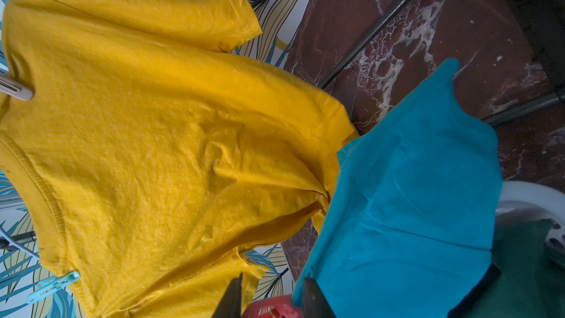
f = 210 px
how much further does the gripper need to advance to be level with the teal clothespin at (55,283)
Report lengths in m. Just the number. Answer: 0.120
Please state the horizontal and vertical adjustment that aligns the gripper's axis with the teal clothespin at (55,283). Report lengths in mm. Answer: left 284, then down 161
